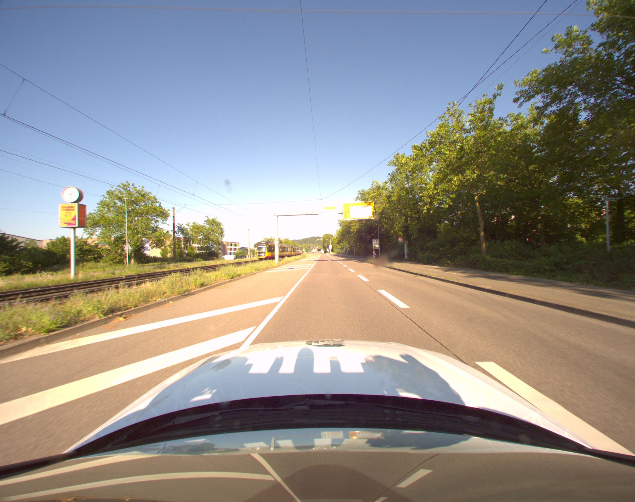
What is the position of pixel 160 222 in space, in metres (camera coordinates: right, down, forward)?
(-29.09, -4.78, 42.90)

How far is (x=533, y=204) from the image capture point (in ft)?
84.7

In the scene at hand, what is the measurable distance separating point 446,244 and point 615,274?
1219 centimetres

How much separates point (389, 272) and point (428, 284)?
6285 millimetres

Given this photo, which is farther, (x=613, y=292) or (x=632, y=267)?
(x=632, y=267)

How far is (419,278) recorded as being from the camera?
1298 centimetres

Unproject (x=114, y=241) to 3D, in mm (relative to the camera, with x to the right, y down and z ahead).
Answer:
(-32767, -1201, 37595)

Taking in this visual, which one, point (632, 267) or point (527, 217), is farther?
point (527, 217)

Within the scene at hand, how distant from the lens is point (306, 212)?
28922 mm

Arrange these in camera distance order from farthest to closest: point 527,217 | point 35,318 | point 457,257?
1. point 527,217
2. point 457,257
3. point 35,318

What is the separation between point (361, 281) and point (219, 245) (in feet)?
201

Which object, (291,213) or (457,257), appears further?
(291,213)

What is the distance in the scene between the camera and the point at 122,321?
532cm

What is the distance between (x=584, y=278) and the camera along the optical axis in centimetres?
888

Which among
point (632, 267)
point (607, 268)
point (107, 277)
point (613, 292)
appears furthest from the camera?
point (107, 277)

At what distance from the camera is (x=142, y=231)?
3984 centimetres

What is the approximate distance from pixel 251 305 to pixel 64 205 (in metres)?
14.8

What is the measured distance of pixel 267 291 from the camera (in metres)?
9.11

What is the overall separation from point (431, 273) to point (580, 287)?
6.22m

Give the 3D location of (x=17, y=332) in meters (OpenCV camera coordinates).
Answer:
(-5.11, 1.37, 4.00)

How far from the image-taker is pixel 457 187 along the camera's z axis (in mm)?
14134

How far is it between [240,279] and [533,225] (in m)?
30.7

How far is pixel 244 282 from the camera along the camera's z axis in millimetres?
11856
